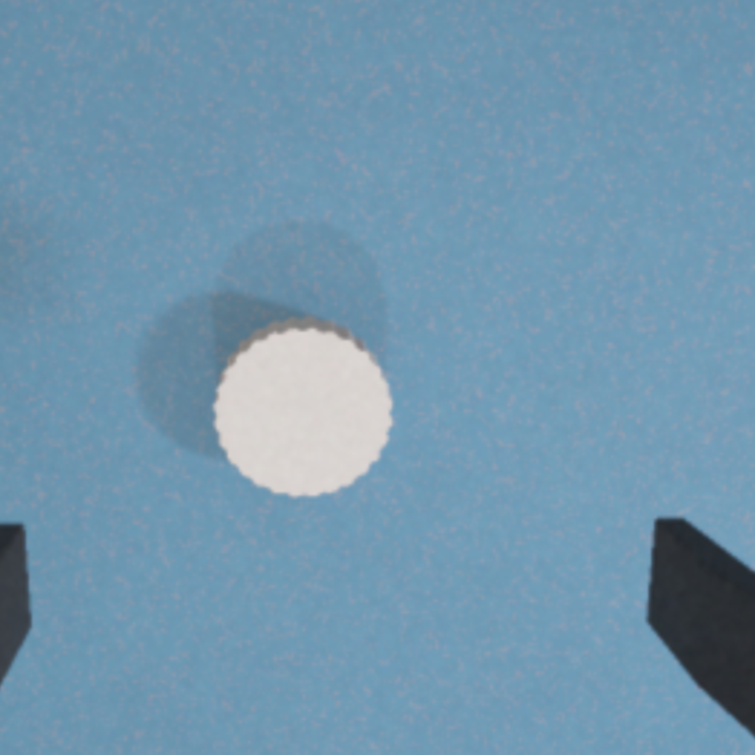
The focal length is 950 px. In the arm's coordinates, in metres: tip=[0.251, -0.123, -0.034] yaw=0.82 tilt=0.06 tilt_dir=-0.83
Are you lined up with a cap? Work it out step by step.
Cap: pixel (304, 407)
Where the gripper would land: (324, 448)
Offset right in the picture ≈ -0.005 m
Offset up in the picture ≈ 0.010 m
Picture right, in the arm's axes = (cos(yaw), sin(yaw)) = (cos(0.82), sin(0.82)) = (0.682, 0.731)
Picture up, in the arm's axes = (-sin(yaw), cos(yaw)) = (-0.731, 0.682)
Move = offset right × picture right + offset up × picture up = -0.005 × (0.682, 0.731) + 0.010 × (-0.731, 0.682) = (-0.011, 0.003) m
New position = tip + move = (0.251, -0.123) + (-0.011, 0.003) = (0.240, -0.120) m
Distance to move = √((-0.011)² + 0.003²) = 0.011 m
Lined up (within 0.02 m)? 0.011 < 0.02, so yes
